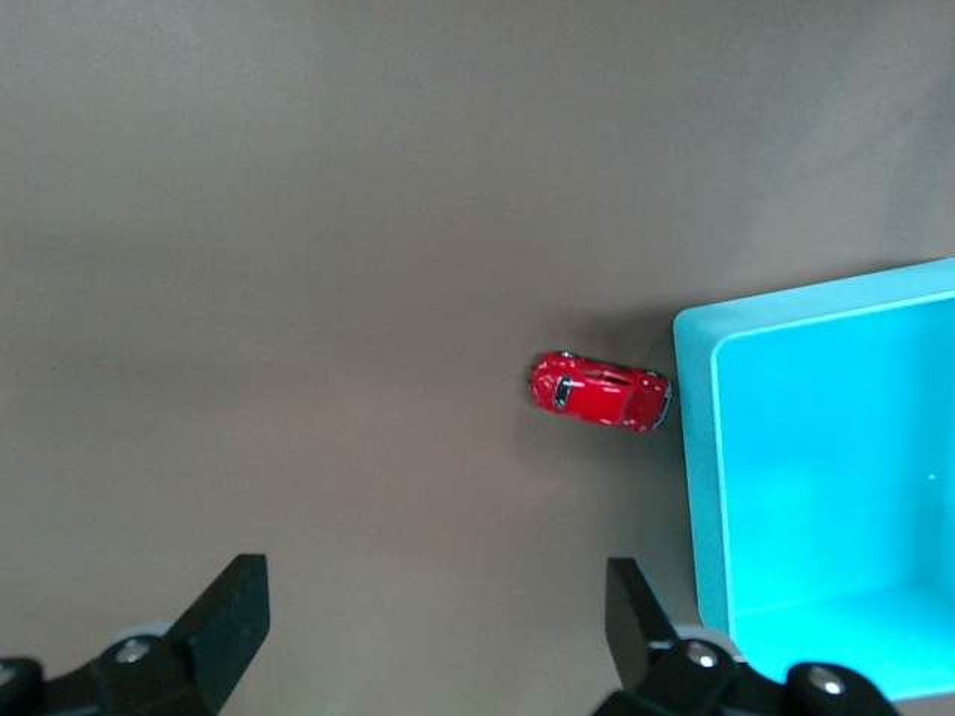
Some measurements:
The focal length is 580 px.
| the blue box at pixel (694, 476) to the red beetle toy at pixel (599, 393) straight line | 4.2 inches |
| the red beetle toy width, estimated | 1.8 inches |
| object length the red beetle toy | 4.3 inches |
